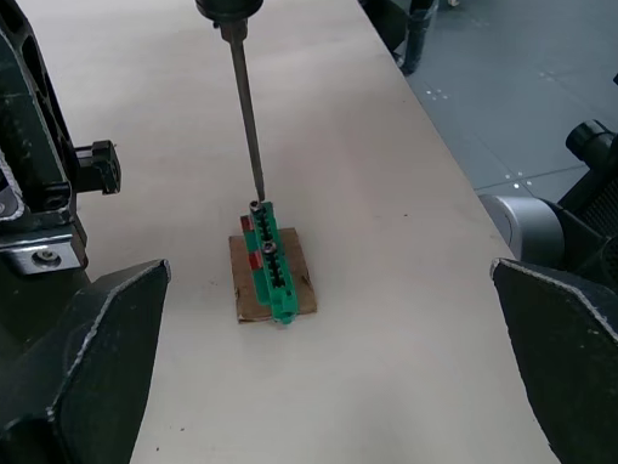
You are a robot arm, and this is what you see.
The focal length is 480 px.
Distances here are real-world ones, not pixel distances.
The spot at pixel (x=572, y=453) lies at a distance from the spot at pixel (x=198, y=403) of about 0.103 m.
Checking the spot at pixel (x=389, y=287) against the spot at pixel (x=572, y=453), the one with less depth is the spot at pixel (x=572, y=453).
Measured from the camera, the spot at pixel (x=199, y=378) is 0.149 m away.
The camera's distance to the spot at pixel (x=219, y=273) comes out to 0.179 m.
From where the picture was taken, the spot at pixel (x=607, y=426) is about 0.067 m away.
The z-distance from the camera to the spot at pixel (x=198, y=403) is 0.143 m.
